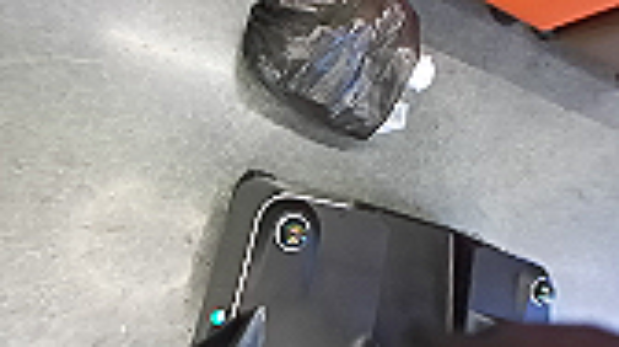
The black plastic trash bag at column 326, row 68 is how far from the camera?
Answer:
63.0 cm
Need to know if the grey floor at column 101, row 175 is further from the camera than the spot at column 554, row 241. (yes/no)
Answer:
No
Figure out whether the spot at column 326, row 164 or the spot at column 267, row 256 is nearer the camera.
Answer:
The spot at column 267, row 256
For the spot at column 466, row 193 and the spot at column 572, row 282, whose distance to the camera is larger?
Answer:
The spot at column 572, row 282
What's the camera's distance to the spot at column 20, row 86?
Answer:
63.0 cm
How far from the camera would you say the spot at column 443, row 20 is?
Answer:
95.5 cm
